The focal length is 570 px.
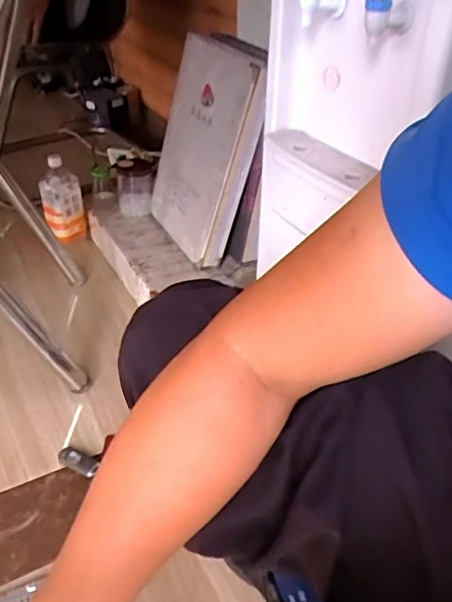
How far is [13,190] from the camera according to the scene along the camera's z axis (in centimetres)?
111.0

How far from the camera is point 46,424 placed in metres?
0.970

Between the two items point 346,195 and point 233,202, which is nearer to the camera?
point 346,195

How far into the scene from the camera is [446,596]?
0.367 m

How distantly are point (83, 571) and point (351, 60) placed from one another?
2.069ft

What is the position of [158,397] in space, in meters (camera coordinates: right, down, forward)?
(-0.045, 0.064, 0.375)

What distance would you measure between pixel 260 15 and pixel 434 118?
1.213 meters

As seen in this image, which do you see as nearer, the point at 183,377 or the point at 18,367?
the point at 183,377

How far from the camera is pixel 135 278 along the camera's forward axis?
1.246 m

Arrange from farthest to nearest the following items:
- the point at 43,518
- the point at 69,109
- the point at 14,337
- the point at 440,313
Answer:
the point at 69,109 > the point at 14,337 > the point at 43,518 > the point at 440,313

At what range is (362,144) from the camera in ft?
2.418

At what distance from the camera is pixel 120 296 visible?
1.372 meters

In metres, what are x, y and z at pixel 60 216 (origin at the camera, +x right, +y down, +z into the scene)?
(-0.429, -0.219, 1.476)

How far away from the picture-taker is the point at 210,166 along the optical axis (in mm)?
1173

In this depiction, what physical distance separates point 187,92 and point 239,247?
1.224ft

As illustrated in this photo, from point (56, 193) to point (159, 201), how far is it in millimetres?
264

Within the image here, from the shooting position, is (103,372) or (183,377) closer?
(183,377)

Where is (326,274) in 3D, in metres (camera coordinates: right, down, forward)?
(0.057, -0.015, 0.323)

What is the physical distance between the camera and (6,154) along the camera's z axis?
6.754ft

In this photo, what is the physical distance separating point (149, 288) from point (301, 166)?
53.4cm

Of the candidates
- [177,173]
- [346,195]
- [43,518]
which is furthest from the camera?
[177,173]

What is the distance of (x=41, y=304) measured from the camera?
1281mm

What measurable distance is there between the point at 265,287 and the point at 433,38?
34.7 centimetres
